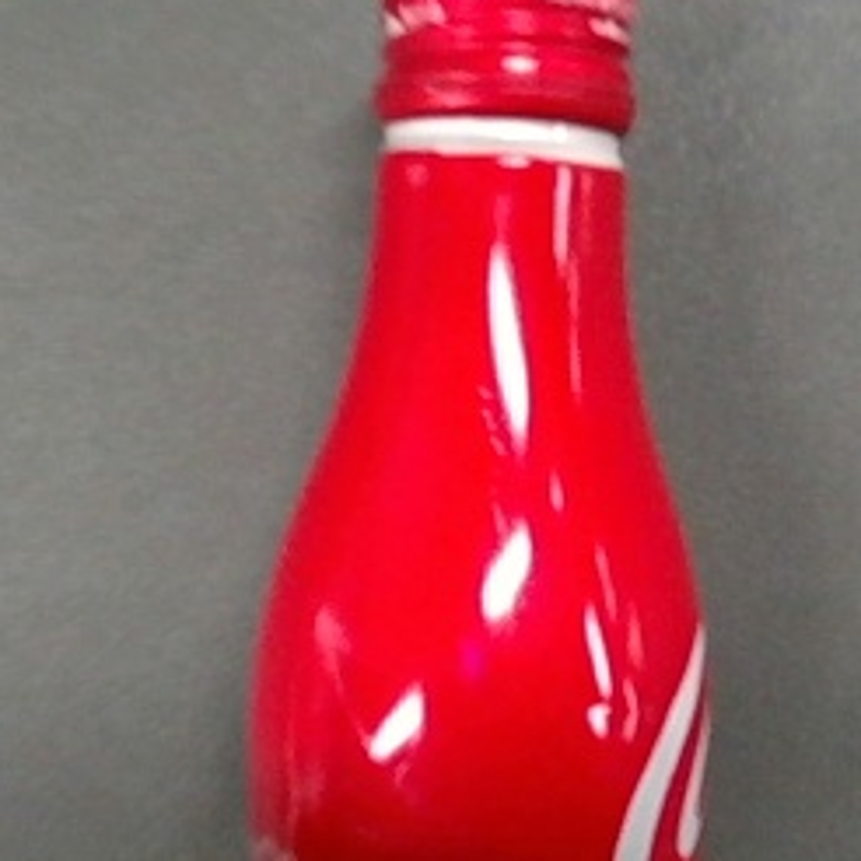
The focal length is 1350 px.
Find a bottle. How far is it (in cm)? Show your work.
Pixel: (477, 719)
Edges: (268, 620), (702, 623)
Span in the image = sqrt((702 - 268)^2 + (623 - 620)^2) = 434 px
Actual span: about 4.6 cm
Distance from the camera = focal length * actual span / span in the image = 1350 * 4.6 / 434 = 14.3 cm
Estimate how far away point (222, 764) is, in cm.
18.0
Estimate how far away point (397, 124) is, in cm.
14.4
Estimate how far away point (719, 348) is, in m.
0.174
